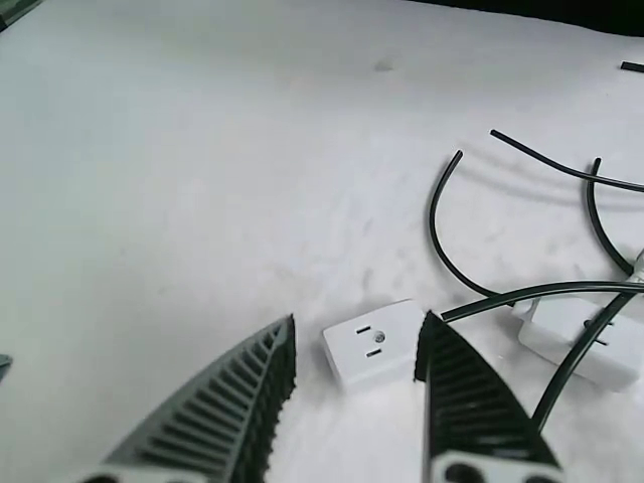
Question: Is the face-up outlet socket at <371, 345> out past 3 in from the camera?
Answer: Yep.

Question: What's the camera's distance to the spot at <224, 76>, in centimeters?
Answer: The spot at <224, 76> sits about 29.6 cm away.

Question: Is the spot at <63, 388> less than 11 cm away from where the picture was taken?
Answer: Nope.

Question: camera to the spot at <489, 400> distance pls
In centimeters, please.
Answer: 9.4 cm or so.

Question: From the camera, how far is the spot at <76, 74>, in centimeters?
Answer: Somewhere near 29.8 cm.

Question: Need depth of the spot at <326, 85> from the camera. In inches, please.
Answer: Its depth is about 11.4 in.

